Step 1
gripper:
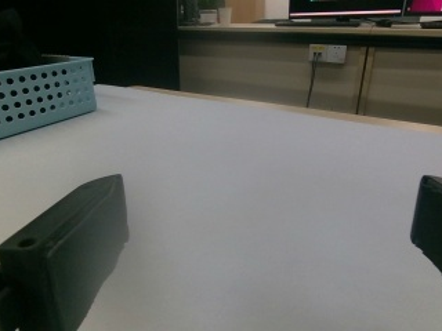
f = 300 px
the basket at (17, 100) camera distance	41.4 centimetres
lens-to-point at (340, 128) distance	40.8 centimetres
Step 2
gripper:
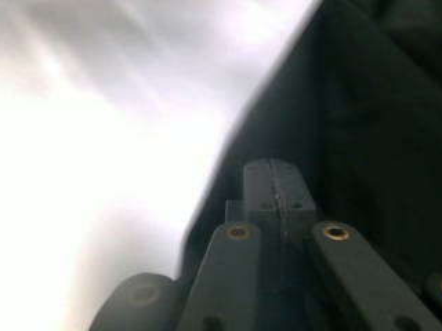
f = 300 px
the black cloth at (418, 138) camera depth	12.7 centimetres
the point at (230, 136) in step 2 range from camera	13.0 centimetres
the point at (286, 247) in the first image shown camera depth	20.9 centimetres
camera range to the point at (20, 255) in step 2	12.3 centimetres
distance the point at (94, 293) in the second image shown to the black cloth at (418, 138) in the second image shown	14.8 centimetres
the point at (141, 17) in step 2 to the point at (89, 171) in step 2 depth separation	4.3 centimetres
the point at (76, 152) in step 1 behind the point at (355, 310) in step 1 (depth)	20.9 centimetres
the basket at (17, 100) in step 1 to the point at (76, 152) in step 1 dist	12.8 centimetres
